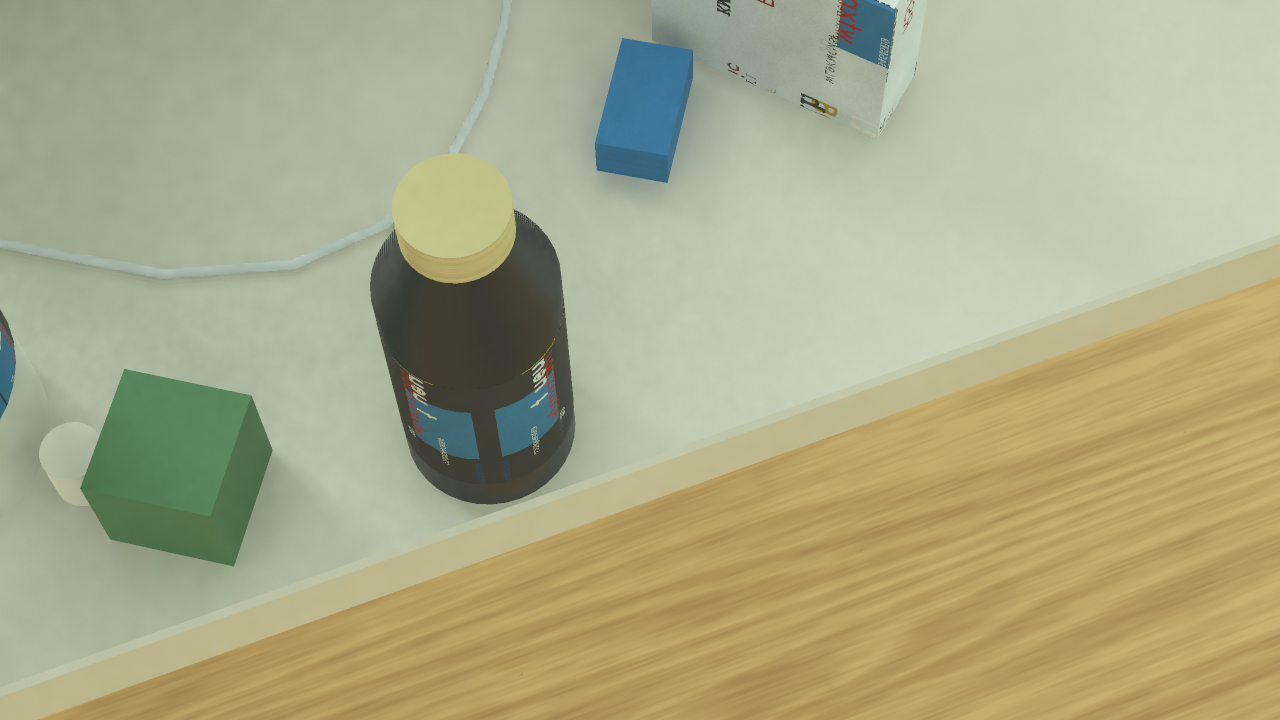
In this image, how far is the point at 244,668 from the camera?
4.697ft

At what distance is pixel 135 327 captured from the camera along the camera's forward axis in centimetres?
70.4

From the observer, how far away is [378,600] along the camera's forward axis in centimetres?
145.0

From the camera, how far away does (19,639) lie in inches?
25.97

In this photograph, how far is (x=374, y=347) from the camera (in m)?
0.700

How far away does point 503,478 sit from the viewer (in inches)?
25.99

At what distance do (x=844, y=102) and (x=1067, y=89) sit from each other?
7.5cm

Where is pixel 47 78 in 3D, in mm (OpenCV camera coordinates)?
(-192, -91, 745)

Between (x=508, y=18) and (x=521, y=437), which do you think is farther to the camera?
(x=508, y=18)

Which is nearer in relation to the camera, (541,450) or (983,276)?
(541,450)

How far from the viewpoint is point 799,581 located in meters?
1.452

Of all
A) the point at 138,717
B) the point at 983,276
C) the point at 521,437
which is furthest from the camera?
the point at 138,717

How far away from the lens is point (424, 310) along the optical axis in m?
0.585

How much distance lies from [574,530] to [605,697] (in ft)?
0.371

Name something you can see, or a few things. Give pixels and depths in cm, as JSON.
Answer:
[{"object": "cube", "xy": [178, 467], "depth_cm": 64.1}, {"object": "cap", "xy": [68, 458], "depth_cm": 66.3}]

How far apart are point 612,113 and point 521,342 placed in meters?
0.142

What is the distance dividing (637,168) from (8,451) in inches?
8.22

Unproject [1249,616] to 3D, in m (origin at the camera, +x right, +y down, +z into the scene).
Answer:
(0.381, 0.160, 1.437)
